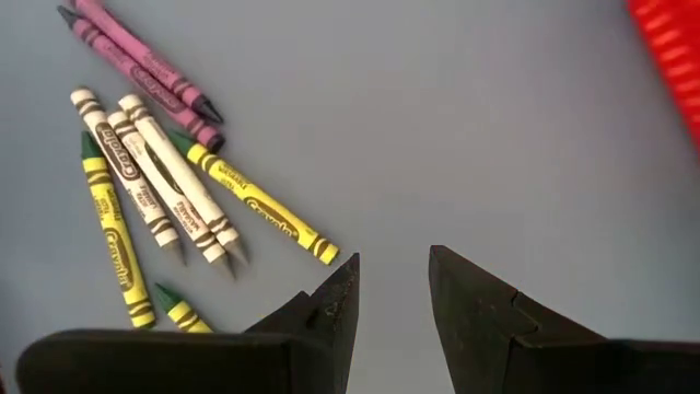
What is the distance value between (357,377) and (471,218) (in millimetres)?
90

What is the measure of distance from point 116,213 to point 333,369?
0.144 metres

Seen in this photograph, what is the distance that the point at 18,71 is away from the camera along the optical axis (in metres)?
0.163

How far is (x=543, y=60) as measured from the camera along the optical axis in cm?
15.5

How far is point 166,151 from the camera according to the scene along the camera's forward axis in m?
0.154

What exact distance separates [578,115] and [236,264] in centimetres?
16.7

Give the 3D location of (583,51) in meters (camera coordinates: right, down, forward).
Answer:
(0.101, -0.065, 0.154)

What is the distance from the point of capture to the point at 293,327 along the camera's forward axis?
0.193ft

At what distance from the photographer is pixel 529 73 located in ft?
0.508

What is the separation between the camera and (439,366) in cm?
16.2

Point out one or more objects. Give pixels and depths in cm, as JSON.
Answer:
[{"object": "red tray", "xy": [673, 44], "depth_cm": 14.0}]

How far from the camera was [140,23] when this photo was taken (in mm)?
160

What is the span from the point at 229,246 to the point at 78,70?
108mm

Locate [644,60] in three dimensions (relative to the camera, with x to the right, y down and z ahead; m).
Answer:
(0.127, -0.061, 0.153)

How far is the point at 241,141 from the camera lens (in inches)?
6.32
